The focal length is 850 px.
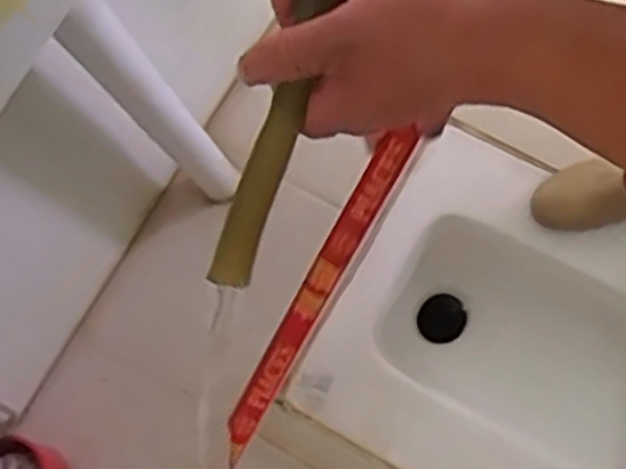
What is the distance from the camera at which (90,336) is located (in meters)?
1.07

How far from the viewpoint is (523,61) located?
28.7 centimetres

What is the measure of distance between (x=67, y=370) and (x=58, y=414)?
0.05 m

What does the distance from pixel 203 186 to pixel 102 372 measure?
261 mm

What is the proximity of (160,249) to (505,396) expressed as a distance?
46.9 centimetres

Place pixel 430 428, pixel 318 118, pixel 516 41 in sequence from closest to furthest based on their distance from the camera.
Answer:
pixel 516 41
pixel 318 118
pixel 430 428

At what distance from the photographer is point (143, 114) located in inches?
39.55

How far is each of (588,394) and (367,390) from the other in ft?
0.90

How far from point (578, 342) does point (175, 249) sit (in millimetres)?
519

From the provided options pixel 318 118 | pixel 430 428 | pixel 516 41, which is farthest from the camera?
pixel 430 428

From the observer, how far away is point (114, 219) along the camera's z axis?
3.427 feet

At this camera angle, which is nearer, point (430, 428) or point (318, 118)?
point (318, 118)

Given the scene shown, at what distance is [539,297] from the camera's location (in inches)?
41.52

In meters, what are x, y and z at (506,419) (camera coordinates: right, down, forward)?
(0.239, 0.229, 1.027)

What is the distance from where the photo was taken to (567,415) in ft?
3.34

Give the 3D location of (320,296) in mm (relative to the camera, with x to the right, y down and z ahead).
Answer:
(6, 42, 575)

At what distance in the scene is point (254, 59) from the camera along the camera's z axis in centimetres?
34.7

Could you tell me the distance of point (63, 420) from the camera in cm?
104.3

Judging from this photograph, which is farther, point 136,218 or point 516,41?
point 136,218

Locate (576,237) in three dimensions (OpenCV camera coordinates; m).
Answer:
(0.332, 0.004, 1.049)

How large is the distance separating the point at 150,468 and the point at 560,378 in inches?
20.34

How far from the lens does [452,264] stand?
1125 millimetres
